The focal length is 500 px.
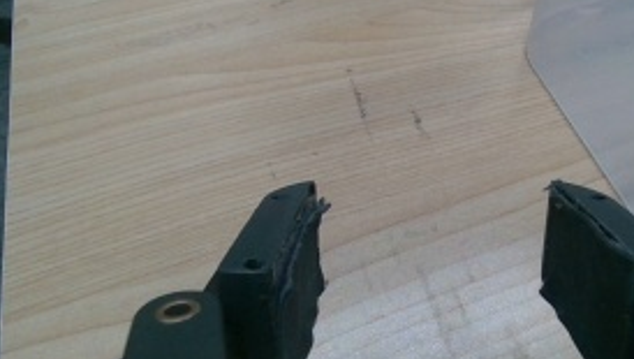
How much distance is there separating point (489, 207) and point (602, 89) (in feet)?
0.19

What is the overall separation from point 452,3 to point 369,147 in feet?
0.30

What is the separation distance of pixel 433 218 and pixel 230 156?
8.8 cm

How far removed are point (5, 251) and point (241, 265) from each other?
0.17m

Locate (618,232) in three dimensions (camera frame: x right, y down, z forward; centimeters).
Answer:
(4.8, 0.9, 7.5)

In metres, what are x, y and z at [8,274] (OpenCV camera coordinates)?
(-0.114, 0.036, 0.201)

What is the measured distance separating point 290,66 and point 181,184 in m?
0.07

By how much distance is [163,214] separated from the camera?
20.5 cm

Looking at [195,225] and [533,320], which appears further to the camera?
[195,225]

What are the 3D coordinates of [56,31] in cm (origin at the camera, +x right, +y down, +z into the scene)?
(-12.8, -7.4, 26.9)

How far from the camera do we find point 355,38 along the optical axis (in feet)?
0.78

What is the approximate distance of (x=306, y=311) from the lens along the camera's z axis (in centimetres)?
8.9

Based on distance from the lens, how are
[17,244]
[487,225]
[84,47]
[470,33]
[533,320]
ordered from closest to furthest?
1. [533,320]
2. [487,225]
3. [17,244]
4. [470,33]
5. [84,47]

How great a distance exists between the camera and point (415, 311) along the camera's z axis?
168 millimetres

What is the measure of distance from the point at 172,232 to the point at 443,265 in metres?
0.10

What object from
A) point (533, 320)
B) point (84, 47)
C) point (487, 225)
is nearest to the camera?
point (533, 320)

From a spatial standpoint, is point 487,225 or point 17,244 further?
point 17,244

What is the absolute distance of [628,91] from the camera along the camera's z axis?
0.16 meters

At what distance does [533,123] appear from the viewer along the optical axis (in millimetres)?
200

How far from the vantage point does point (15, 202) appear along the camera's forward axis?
21.8cm

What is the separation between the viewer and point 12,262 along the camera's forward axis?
0.20 meters

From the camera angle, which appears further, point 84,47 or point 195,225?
point 84,47

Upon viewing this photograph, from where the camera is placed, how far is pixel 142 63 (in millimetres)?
249
